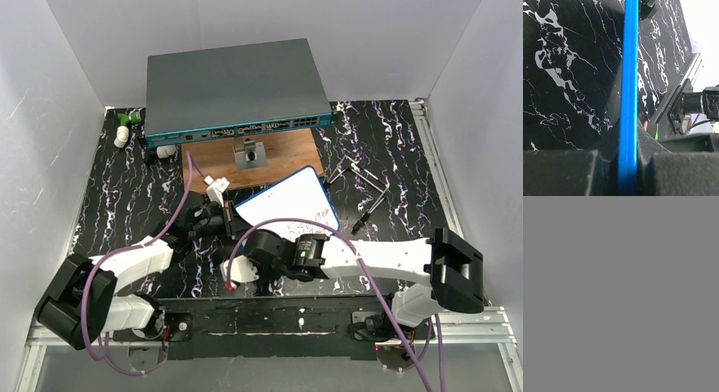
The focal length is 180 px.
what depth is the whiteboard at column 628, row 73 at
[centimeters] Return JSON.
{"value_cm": 6.3}
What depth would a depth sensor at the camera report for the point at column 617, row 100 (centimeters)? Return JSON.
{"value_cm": 29.9}
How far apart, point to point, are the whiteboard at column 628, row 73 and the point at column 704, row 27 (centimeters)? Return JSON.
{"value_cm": 68.5}
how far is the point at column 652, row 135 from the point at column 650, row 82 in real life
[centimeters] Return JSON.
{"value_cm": 11.5}
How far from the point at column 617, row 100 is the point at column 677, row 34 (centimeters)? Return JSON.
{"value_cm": 34.9}
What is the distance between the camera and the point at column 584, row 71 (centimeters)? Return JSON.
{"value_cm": 24.9}
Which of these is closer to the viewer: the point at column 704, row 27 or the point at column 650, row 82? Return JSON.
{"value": "point at column 650, row 82"}
